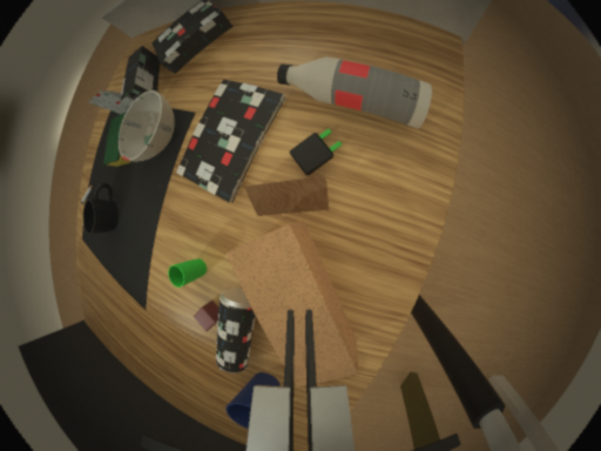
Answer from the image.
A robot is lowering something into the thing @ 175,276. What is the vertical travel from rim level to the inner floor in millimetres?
54mm.
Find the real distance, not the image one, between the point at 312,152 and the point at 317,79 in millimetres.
93mm.
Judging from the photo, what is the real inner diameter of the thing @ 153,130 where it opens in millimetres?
120mm.
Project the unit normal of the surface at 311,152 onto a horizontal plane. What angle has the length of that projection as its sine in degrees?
0 degrees.
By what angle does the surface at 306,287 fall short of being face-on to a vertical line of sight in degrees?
0 degrees.
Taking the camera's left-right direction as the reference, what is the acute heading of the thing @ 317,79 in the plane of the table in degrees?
17 degrees.
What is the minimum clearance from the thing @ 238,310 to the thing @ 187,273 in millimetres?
48mm.
